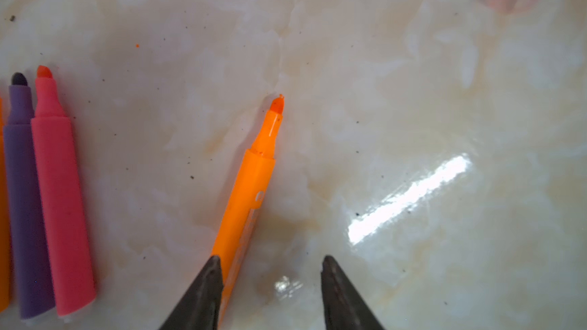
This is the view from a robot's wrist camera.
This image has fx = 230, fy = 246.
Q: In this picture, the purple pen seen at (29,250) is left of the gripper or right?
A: left
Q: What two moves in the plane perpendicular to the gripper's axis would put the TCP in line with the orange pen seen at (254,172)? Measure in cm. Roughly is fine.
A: left: 1 cm / up: 3 cm
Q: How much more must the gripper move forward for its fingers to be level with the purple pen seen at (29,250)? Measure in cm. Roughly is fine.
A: around 2 cm
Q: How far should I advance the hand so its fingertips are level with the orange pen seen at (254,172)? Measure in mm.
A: around 24 mm
